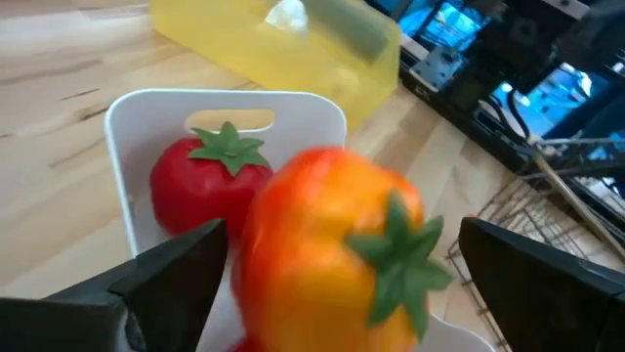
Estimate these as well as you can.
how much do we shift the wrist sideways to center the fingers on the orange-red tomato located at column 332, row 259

left by 0.5 cm

